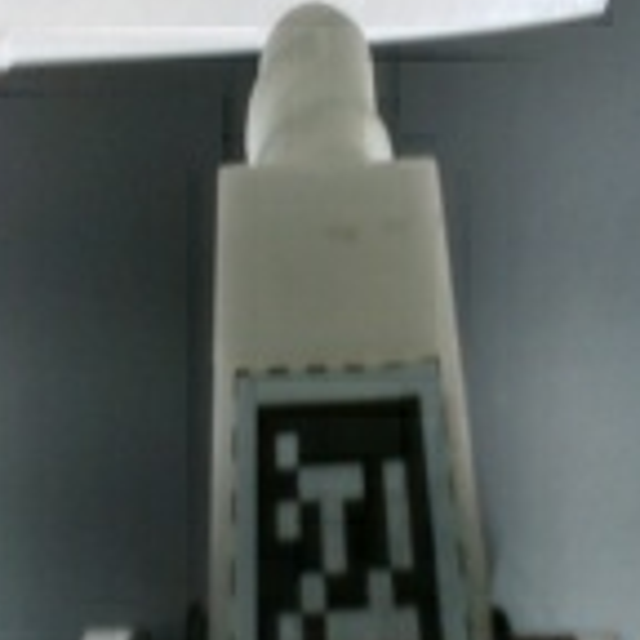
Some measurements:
Measured from the camera, point <202, 188> is 0.269 meters away.
In the depth comparison of point <522, 188> and point <597, 437>, the closer one is point <522, 188>.
Between point <73, 477> and point <580, 220>, the nearer to the camera turns out to be point <580, 220>.
The distance from point <202, 188> to point <522, 188> is 0.125 meters.
The depth of point <433, 20> is 0.201 meters.
Point <562, 148> is at a depth of 0.270 meters.
Going straight from point <73, 477> to point <597, 437> covers 0.269 meters.
